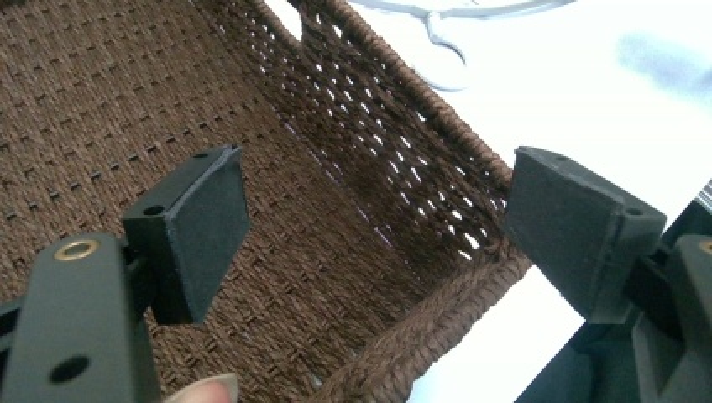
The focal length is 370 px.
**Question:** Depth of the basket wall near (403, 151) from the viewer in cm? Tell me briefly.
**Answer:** Somewhere near 17.3 centimeters.

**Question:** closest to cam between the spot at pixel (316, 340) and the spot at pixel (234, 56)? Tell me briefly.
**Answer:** Going with the spot at pixel (316, 340).

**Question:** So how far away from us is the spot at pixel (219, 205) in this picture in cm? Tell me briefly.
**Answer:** Roughly 9.1 centimeters.

